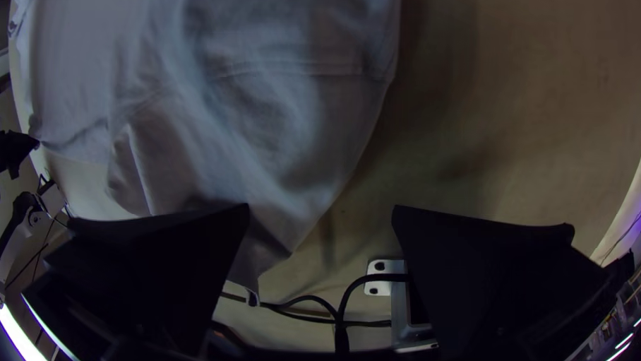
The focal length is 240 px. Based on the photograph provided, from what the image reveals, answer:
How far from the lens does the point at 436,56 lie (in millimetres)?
87

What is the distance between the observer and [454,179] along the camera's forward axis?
4.80 inches

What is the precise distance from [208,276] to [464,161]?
0.131 meters

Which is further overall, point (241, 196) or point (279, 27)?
point (241, 196)

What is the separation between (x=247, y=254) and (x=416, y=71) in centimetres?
13.9

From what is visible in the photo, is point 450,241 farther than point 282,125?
No

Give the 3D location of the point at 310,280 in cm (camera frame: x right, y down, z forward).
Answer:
(-0.8, 8.8, 20.1)

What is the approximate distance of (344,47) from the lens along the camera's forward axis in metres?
0.081

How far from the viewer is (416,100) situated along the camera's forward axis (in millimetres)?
101

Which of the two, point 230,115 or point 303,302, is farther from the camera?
point 303,302

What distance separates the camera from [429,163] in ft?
0.389

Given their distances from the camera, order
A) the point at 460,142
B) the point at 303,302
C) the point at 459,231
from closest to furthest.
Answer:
1. the point at 459,231
2. the point at 460,142
3. the point at 303,302

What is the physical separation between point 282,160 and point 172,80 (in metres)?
0.074

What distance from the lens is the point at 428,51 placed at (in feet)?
0.283

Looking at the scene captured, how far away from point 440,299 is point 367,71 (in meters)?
0.093

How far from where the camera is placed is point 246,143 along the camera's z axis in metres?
0.105

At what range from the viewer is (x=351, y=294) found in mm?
206

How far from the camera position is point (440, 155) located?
11.5 centimetres

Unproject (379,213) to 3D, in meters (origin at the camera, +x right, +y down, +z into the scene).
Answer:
(0.035, 0.021, 0.144)

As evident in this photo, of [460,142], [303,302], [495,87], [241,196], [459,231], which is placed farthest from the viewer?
[303,302]

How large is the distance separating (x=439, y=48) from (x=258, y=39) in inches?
3.09

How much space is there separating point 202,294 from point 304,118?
8.1 centimetres

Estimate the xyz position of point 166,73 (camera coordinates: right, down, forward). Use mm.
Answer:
(-83, -54, 101)
